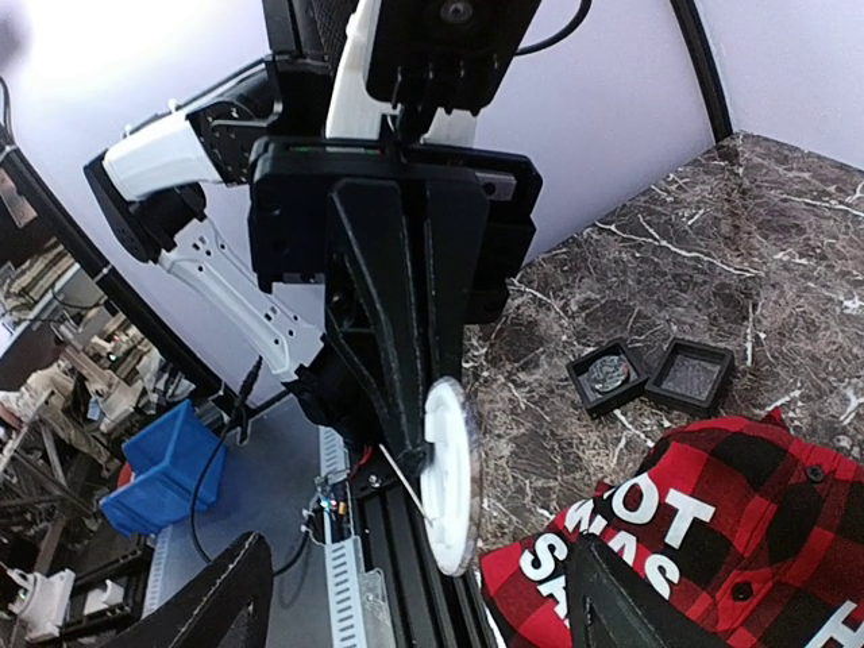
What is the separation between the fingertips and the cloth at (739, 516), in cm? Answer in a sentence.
From the fingertips, the distance to the cloth at (739, 516) comes to 20.5 cm.
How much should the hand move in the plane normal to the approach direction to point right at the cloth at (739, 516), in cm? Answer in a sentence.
In the end effector's frame, pointing the fingers straight at the cloth at (739, 516) calls for a shift of 17.2 cm to the right and 8.9 cm down.
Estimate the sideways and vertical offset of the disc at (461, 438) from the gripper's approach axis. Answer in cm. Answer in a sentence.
The alignment correction needed for the disc at (461, 438) in the end effector's frame is 0.8 cm to the right and 2.6 cm up.
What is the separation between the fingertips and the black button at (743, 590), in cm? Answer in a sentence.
From the fingertips, the distance to the black button at (743, 590) comes to 21.7 cm.
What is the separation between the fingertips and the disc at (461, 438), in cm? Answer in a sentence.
From the fingertips, the distance to the disc at (461, 438) comes to 3.0 cm.
